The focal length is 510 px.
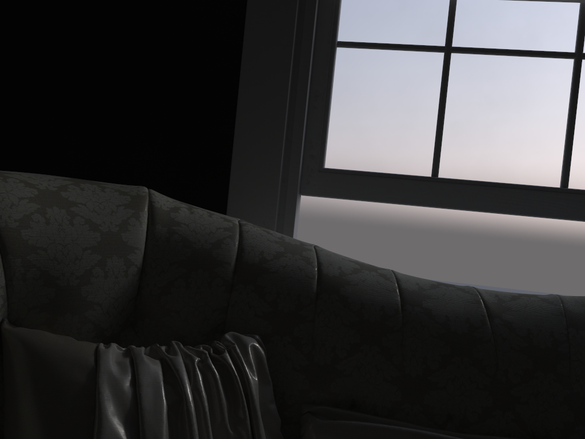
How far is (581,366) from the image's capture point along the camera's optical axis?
111 cm

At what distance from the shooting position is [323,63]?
1807mm

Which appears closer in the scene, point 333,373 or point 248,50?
point 333,373

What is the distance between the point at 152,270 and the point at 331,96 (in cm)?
98

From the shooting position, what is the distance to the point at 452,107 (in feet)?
5.81

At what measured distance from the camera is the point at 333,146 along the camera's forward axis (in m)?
1.83

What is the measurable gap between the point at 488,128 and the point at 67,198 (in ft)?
4.48

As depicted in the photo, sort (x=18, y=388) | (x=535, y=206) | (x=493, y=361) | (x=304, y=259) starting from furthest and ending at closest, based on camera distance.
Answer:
1. (x=535, y=206)
2. (x=304, y=259)
3. (x=493, y=361)
4. (x=18, y=388)

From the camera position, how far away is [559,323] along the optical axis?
1183mm

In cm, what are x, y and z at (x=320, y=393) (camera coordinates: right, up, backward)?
(6, -37, -113)

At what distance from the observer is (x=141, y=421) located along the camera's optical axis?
0.85m

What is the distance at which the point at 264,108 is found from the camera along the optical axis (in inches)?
69.1

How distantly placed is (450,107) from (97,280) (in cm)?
131

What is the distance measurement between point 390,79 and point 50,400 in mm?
1466

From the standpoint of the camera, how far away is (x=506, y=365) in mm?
1133

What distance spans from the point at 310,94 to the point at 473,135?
59 centimetres

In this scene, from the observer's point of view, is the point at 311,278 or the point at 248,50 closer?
the point at 311,278

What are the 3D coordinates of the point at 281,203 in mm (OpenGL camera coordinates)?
(-37, 92, -1795)

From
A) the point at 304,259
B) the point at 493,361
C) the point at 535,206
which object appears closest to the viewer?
the point at 493,361

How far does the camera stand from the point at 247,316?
46.1 inches

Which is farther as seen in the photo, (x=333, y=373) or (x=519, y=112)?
(x=519, y=112)

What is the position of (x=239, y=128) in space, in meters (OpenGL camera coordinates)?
(-0.19, 0.35, -1.77)

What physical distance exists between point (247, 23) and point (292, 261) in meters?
0.96
